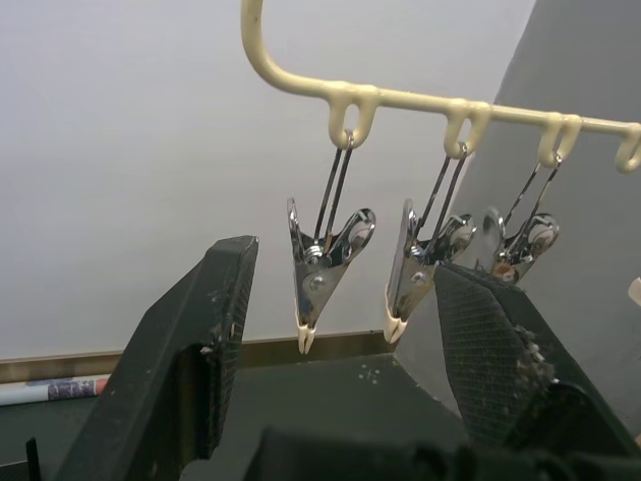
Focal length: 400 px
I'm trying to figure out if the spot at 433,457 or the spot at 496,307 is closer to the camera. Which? Closer: the spot at 433,457
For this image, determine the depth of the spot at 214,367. Maybe 6.5 centimetres.
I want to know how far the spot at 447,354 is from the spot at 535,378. About 3.4 centimetres apart.
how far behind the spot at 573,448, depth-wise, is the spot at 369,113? My estimate is 8.2 centimetres.
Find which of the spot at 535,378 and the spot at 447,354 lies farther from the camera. The more distant is the spot at 447,354.
